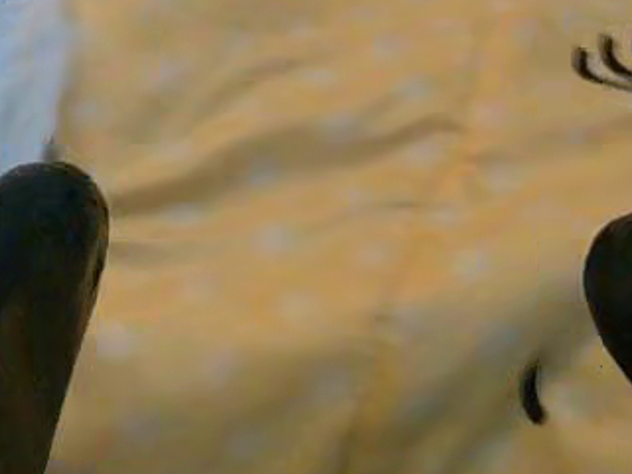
Please report the distance between the lens and the spot at pixel (257, 212).
Options: 131 mm | 241 mm
Answer:
241 mm
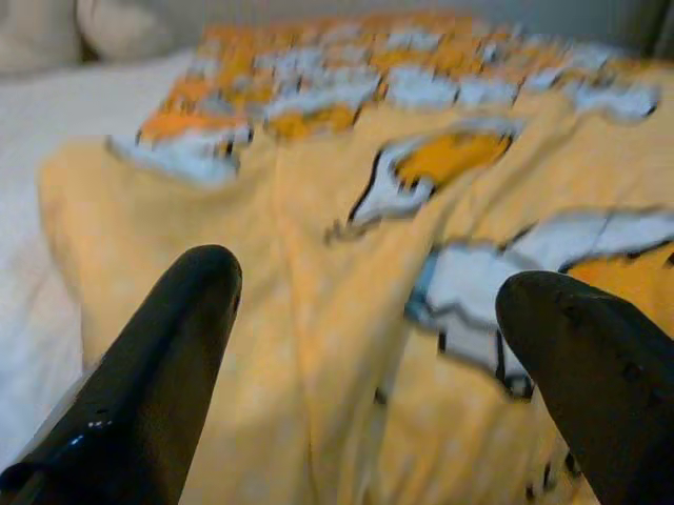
Please report the distance between the lens and the spot at pixel (313, 405).
Options: 224 mm | 126 mm
Answer:
224 mm
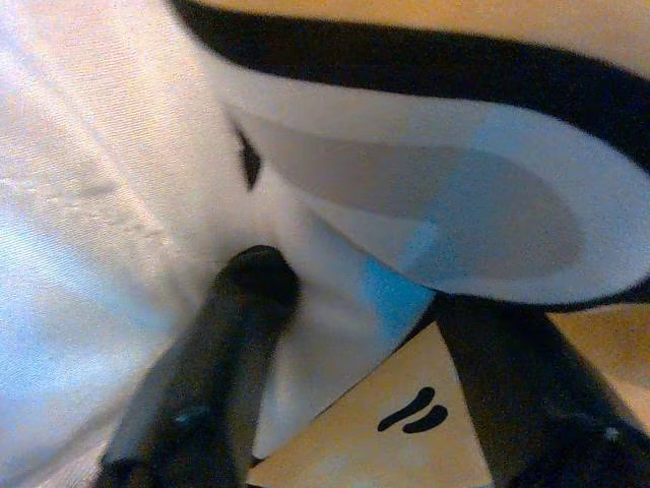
Please report the distance between the lens and the spot at pixel (131, 220).
Options: 78 mm | 160 mm | 329 mm | 38 mm
Answer:
78 mm
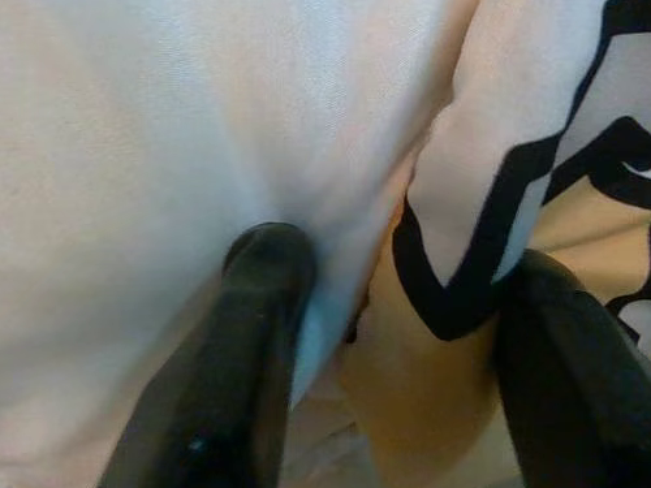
Please report the distance between the lens and the spot at pixel (547, 138).
Options: 32 mm | 67 mm | 7 mm | 16 mm
Answer:
67 mm
